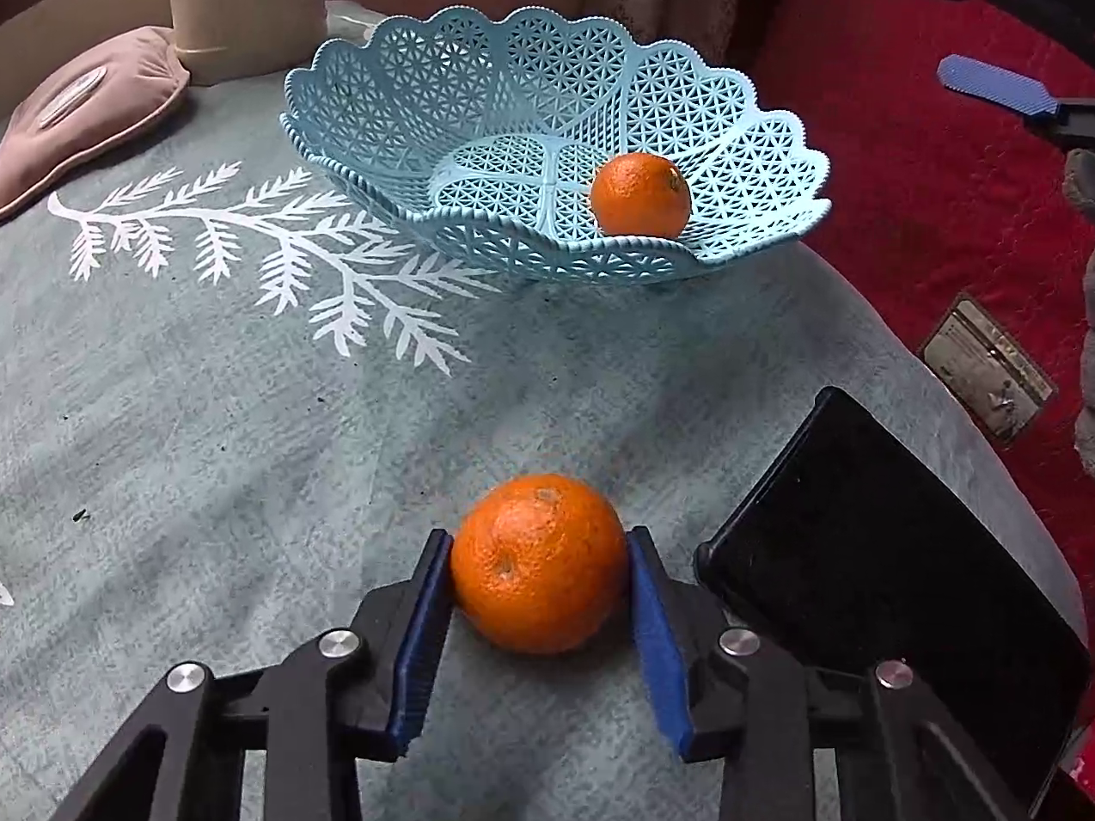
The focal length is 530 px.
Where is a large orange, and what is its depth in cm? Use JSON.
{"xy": [541, 563], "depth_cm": 10.1}
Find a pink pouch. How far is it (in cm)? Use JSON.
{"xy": [145, 78], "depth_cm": 20.3}
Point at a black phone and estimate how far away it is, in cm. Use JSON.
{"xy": [852, 560], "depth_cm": 12.3}
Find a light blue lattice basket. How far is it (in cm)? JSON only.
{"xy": [469, 129], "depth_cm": 23.7}
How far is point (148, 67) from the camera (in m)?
0.213
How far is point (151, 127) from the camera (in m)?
0.218
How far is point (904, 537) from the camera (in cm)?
12.5
